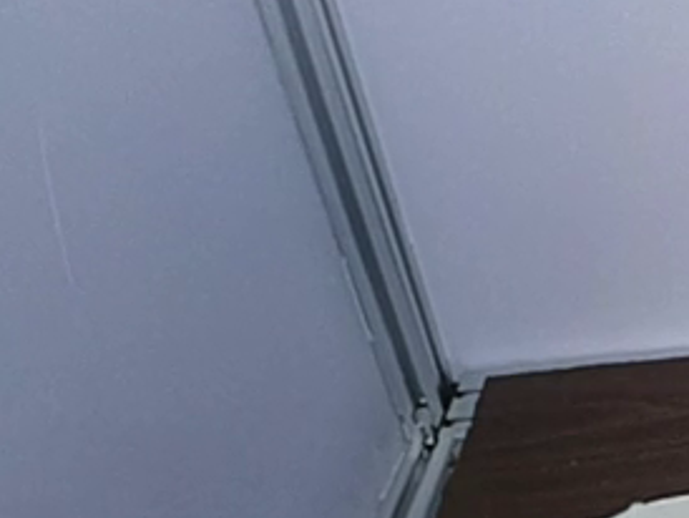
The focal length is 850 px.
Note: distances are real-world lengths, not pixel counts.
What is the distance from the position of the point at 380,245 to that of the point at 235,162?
12.1 centimetres

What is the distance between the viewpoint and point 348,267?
1.604 ft

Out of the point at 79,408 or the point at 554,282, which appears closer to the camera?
the point at 79,408

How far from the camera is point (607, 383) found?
434 millimetres

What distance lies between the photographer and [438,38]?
1.468ft

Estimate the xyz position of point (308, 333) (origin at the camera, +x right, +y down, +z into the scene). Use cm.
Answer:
(-1.9, 3.8, 43.3)

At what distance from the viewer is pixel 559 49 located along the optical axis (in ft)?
1.40

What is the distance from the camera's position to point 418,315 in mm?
508

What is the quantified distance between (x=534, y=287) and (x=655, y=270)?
71 millimetres

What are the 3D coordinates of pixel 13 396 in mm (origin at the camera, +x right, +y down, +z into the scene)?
(-106, 39, 254)

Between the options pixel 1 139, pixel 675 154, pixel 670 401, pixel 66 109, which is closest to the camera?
pixel 1 139

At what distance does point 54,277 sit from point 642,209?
309mm

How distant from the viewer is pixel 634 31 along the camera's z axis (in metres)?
0.41

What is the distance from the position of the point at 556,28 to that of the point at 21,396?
1.029 ft

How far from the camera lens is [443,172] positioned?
477mm

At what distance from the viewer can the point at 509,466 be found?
395mm

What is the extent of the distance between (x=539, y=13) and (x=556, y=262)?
14.2 cm

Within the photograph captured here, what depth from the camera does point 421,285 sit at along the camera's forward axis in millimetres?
508

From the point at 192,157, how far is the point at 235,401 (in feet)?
0.35

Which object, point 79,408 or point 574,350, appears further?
point 574,350

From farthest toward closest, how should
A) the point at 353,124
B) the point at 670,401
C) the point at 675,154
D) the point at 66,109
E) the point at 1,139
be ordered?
the point at 353,124
the point at 675,154
the point at 670,401
the point at 66,109
the point at 1,139

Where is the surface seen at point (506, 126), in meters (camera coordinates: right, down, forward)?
(0.086, -0.073, 0.454)

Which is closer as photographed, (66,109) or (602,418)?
(66,109)
